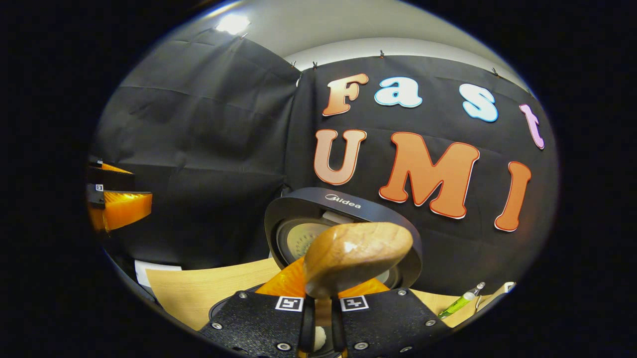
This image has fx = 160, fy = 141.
Which is closer to where the photo was taken from, the cooker lid located at (x=343, y=209) or pixel (x=202, y=212)? the cooker lid located at (x=343, y=209)
Which is closer to where the photo was taken from, pixel (x=337, y=98) or pixel (x=266, y=114)? pixel (x=337, y=98)
Find the real distance, not the image one, between the cooker lid located at (x=343, y=209) and pixel (x=279, y=182). No need to be exact. 92 cm
Is pixel (x=256, y=110) in excess of 200 cm from the lens? no
